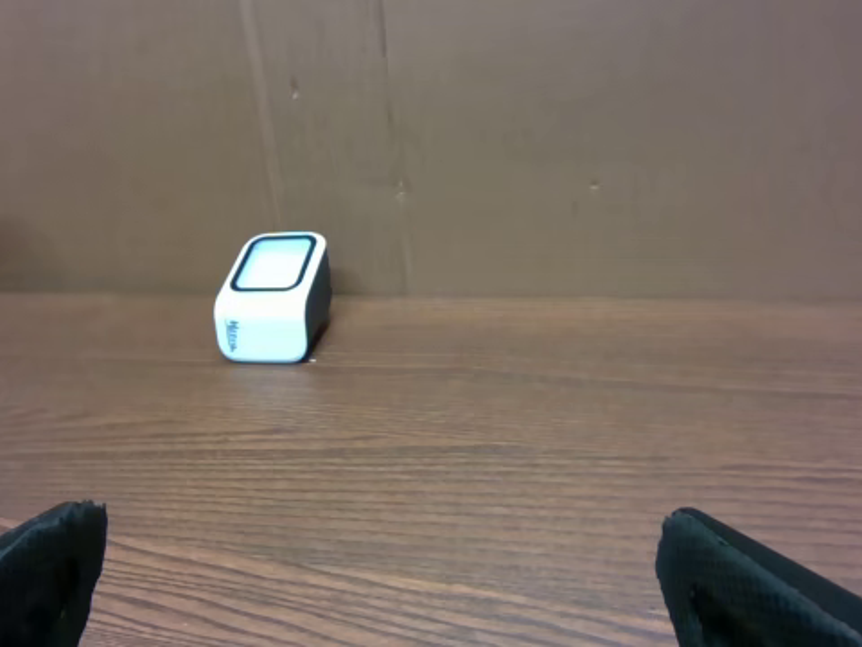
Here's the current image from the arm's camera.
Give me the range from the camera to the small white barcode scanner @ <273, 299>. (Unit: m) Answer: I'd estimate 0.52 m.
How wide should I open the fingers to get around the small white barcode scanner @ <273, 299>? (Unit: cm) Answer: Something like 11 cm.
